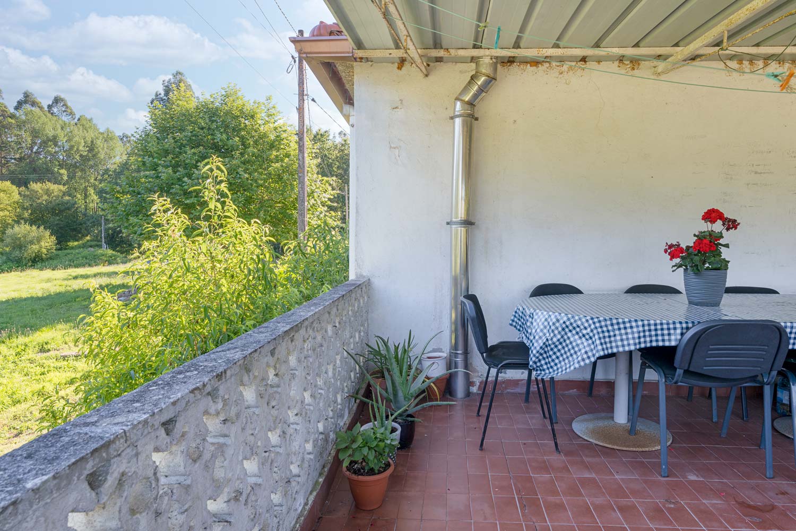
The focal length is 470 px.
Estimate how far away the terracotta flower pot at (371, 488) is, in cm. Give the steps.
Opposite edges: (342, 469), (394, 469)
True size ≈ 24.8 cm
Apparent size = 394 - 342 = 52 px
Distance from the camera = focal length * true size / apparent size = 470 * 24.8 / 52 = 224.2 cm
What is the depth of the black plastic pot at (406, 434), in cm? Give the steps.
Opposite edges: (405, 419), (407, 448)
True size ≈ 18.6 cm
Apparent size = sqrt((407 - 405)^2 + (448 - 419)^2) = 29 px
Distance from the camera = focal length * true size / apparent size = 470 * 18.6 / 29 = 301.4 cm
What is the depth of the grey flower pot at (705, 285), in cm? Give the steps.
Opposite edges: (683, 283), (726, 283)
True size ≈ 28.2 cm
Apparent size = 726 - 683 = 43 px
Distance from the camera = focal length * true size / apparent size = 470 * 28.2 / 43 = 308.2 cm
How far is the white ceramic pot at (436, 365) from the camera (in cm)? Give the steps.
Opposite edges: (436, 350), (436, 377)
True size ≈ 22.4 cm
Apparent size = 377 - 350 = 27 px
Distance from the camera = focal length * true size / apparent size = 470 * 22.4 / 27 = 389.9 cm
